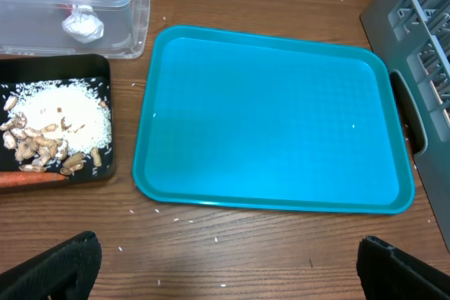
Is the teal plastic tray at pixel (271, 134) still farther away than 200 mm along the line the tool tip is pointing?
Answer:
yes
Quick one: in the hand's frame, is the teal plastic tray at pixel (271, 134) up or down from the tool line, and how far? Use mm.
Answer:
down by 89 mm
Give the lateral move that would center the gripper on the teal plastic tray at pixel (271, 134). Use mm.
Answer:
right by 64 mm
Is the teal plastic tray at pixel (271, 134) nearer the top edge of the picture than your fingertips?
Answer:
yes
